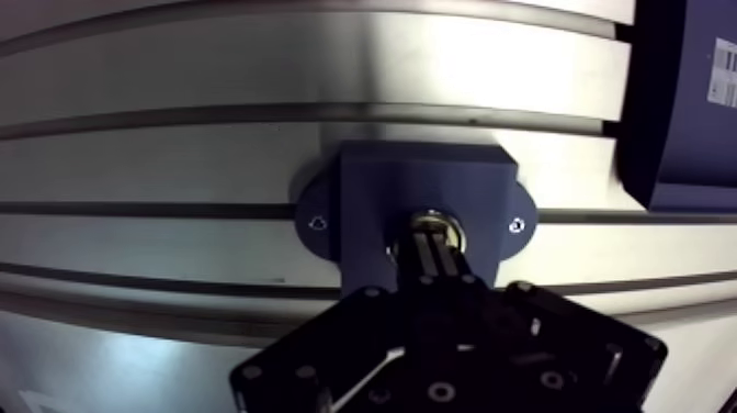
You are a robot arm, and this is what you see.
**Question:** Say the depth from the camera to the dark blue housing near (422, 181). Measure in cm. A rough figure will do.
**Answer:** 17 cm.

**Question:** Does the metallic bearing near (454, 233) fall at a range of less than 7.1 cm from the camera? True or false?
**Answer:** False.

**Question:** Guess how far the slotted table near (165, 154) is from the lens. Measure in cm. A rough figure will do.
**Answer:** 19 cm.

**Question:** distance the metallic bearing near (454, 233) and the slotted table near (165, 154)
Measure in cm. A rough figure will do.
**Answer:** 14 cm.

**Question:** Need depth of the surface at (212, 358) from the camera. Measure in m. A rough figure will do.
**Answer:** 0.24 m.

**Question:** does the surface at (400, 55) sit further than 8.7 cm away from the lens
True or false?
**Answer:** True.

